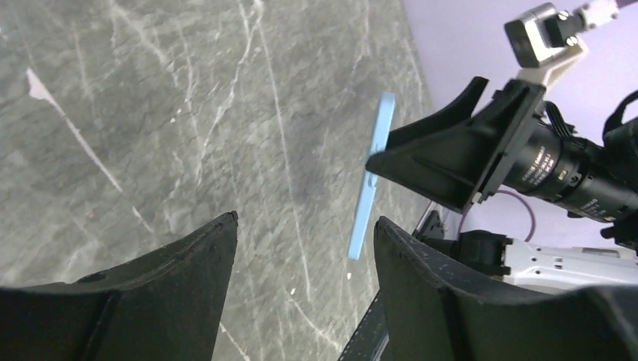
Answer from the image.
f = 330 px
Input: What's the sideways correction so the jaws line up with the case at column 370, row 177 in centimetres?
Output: Right 4.7 cm
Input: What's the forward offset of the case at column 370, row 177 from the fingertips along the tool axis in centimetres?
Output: 8.9 cm
